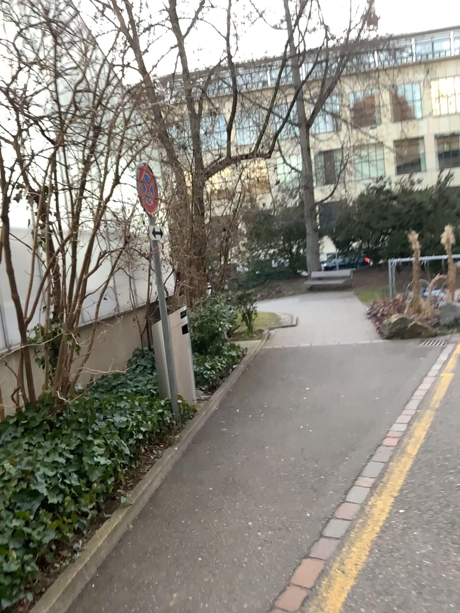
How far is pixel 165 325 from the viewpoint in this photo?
4723 millimetres

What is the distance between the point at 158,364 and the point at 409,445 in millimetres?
2223

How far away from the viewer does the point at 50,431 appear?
11.2 ft

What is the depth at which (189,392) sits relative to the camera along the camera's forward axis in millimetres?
4715

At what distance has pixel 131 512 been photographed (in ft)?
9.90

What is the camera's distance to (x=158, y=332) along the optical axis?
4.70m

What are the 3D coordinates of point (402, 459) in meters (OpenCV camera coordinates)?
(1.22, 1.12, 3.56)

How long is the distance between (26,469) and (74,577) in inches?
28.8

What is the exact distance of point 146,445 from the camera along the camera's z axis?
3873mm

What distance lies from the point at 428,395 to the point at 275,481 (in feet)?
7.06

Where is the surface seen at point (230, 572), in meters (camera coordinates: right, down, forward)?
(0.01, 1.33, 2.47)

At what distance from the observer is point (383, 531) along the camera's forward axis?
269 centimetres

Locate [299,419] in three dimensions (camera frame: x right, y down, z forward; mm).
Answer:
(637, 1077, 4586)

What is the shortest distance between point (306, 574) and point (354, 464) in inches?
50.5

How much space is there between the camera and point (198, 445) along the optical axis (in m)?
4.18

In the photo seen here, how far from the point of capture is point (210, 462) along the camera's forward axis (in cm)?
382

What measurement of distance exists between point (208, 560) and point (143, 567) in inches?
12.9
